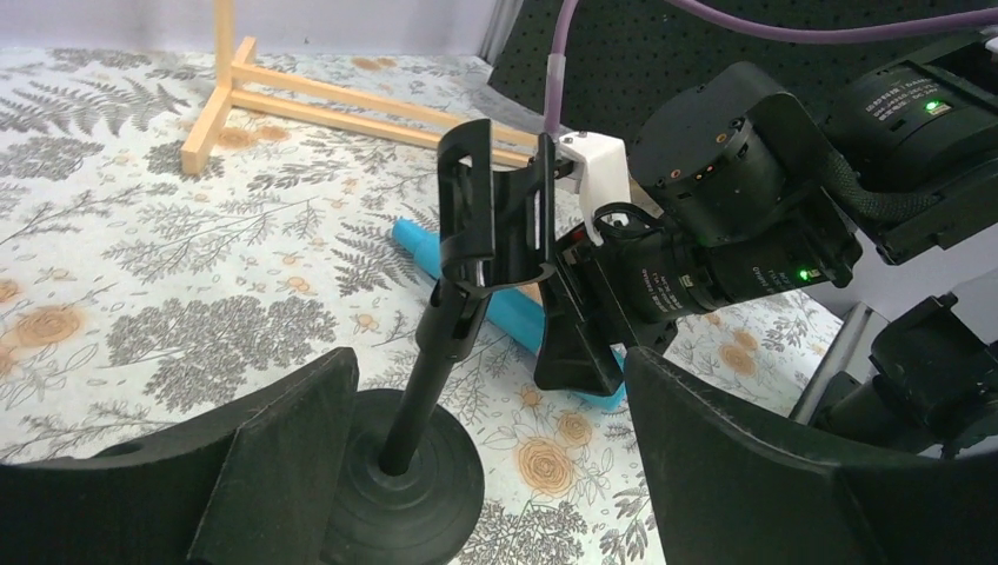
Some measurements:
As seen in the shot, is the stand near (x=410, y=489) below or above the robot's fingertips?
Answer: below
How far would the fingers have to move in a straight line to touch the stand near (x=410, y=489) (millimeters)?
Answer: 160 millimetres
